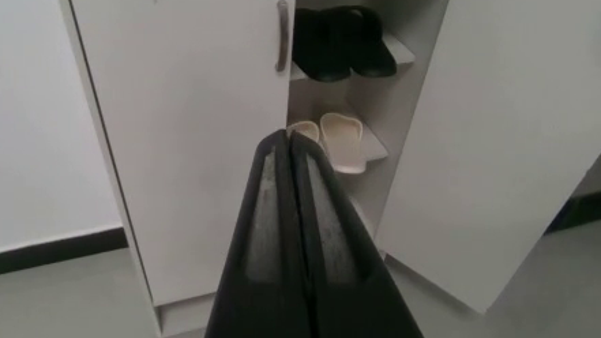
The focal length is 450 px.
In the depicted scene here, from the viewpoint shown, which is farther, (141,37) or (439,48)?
(439,48)

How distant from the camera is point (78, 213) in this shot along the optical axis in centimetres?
95.4

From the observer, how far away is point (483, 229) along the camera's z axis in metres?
0.771

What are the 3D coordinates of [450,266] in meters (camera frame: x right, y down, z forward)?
(0.273, 0.179, 0.862)

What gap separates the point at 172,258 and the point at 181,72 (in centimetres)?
35.4

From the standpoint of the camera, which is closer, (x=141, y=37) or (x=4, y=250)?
(x=141, y=37)

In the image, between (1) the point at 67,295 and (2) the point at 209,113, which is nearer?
(2) the point at 209,113

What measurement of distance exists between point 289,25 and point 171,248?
16.04 inches

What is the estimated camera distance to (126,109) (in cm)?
51.2

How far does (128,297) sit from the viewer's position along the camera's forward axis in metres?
0.975

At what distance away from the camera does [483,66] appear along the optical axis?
0.639 metres

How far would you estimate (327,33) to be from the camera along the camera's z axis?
2.414ft

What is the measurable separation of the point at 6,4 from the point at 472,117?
0.718m

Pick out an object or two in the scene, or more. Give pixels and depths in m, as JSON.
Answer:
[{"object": "cabinet", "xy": [186, 119], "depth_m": 0.559}]

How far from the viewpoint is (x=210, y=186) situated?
0.659 metres

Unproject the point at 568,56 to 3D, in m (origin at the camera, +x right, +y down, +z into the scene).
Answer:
(0.317, -0.134, 0.568)

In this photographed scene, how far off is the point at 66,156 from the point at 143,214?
32.4 cm

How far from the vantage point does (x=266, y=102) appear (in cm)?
59.4
